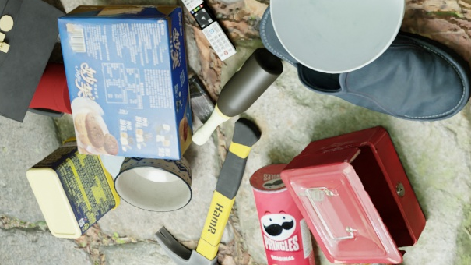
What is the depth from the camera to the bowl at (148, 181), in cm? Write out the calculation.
Edge pixels: (114, 183), (191, 183)
Actual span parallel to the image plane ≈ 11.4 cm
Span in the image = 191 - 114 = 77 px
Focal length ≈ 710 px
Distance = focal length · actual span / span in the image = 710 · 11.4 / 77 = 105.1 cm
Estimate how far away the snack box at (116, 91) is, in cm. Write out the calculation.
Edge pixels: (124, 5), (125, 156)
Actual span parallel to the image plane ≈ 20.9 cm
Span in the image = √((125 - 124)² + (156 - 5)²) = 151 px
Distance = focal length · actual span / span in the image = 710 · 20.9 / 151 = 98.3 cm
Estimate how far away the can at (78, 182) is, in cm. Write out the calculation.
Edge pixels: (43, 158), (93, 224)
Actual span parallel to the image plane ≈ 13.6 cm
Span in the image = √((93 - 43)² + (224 - 158)²) = 83 px
Distance = focal length · actual span / span in the image = 710 · 13.6 / 83 = 116.3 cm
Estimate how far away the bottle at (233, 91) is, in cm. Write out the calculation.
Edge pixels: (274, 54), (195, 144)
Actual span parallel to the image plane ≈ 16.1 cm
Span in the image = √((274 - 195)² + (144 - 54)²) = 120 px
Distance = focal length · actual span / span in the image = 710 · 16.1 / 120 = 95.3 cm
